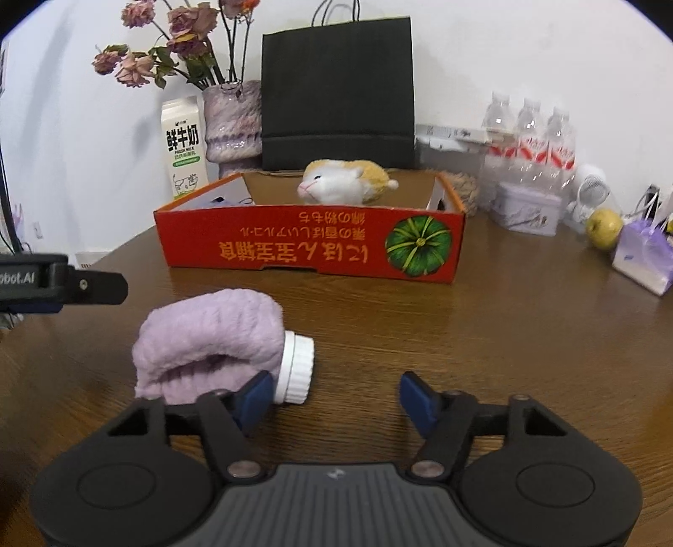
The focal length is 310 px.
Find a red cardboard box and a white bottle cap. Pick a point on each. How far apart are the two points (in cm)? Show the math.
Red cardboard box: at (410, 236), depth ≈ 26.1 cm
White bottle cap: at (295, 373), depth ≈ 16.0 cm
Offset across the image ≈ 12.7 cm
Depth offset = 26.1 - 16.0 = 10.1 cm
Straight-line distance = sqrt(offset across the image^2 + depth offset^2) = sqrt(12.7^2 + 10.1^2) = 16.2 cm
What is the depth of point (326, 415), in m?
0.166
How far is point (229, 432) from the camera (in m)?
0.070
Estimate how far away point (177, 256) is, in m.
0.324
